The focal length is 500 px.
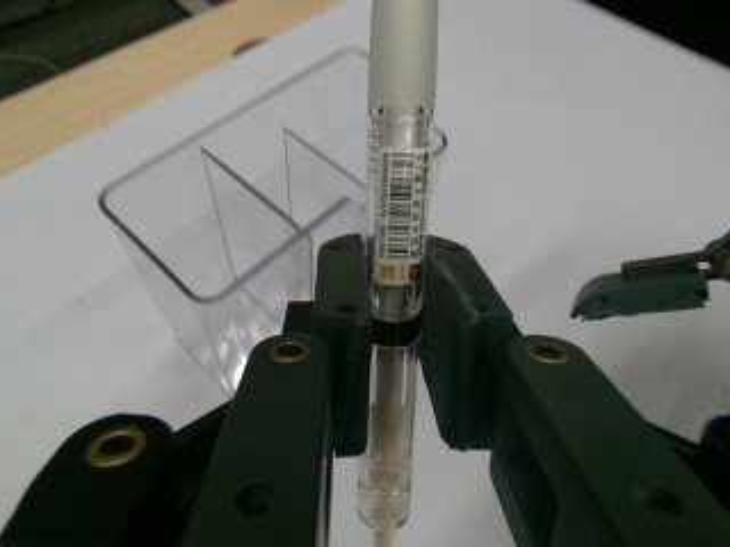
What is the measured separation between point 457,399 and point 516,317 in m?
0.19

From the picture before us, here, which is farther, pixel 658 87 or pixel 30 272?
pixel 658 87

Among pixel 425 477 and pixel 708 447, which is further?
pixel 425 477

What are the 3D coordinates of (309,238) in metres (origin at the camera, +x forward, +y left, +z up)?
(0.163, 0.019, 0.012)

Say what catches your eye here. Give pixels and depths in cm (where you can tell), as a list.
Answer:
- pen (398, 194): 9.6 cm
- clear divided holder (215, 215)

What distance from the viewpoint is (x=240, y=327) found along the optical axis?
0.17 m

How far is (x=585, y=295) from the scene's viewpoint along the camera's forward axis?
17.3 cm

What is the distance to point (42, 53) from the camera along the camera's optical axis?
4.399 ft

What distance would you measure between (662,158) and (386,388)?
326 millimetres

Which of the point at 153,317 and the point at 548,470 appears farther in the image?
the point at 153,317

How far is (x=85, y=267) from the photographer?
0.861 feet

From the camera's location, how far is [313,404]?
2.50 inches

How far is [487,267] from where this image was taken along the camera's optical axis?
282 mm

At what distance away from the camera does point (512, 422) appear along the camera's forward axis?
75 mm

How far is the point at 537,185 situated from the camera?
1.047 ft

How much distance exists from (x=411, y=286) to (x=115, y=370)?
190 mm

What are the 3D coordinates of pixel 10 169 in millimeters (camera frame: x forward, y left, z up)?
(321, 235, 69)
